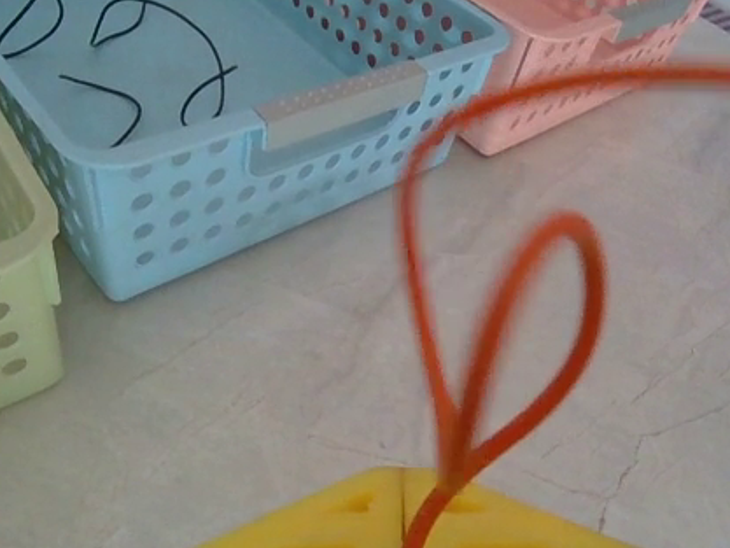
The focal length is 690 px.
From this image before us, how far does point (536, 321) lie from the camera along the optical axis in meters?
0.31

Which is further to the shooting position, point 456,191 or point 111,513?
point 456,191

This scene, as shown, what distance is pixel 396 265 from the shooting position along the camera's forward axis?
0.32 m

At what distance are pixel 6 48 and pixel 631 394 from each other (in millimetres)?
361

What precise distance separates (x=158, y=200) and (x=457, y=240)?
0.15m

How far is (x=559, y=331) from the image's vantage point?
309 mm

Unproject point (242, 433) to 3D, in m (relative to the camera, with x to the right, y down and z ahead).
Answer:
(-0.044, 0.057, 0.253)

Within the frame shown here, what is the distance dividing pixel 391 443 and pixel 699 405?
0.14 m

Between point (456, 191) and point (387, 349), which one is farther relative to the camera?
point (456, 191)

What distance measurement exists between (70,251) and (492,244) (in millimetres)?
193

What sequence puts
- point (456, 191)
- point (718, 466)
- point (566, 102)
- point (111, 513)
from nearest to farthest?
1. point (111, 513)
2. point (718, 466)
3. point (456, 191)
4. point (566, 102)

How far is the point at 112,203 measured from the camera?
0.23 metres

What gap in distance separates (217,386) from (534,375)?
130mm

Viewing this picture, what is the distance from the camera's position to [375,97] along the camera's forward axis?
0.877 feet

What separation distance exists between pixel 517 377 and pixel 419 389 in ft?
0.14

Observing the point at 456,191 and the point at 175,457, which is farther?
the point at 456,191

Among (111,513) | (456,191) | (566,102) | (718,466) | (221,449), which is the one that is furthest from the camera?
(566,102)

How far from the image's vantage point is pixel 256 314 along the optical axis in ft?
0.95

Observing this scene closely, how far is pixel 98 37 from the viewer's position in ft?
1.29

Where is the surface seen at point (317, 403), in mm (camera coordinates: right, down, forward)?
(-18, 49, 266)

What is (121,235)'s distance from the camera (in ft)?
0.82

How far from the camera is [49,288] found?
0.21m

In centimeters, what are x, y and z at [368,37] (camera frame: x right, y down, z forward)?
(0.2, -13.5, 38.7)
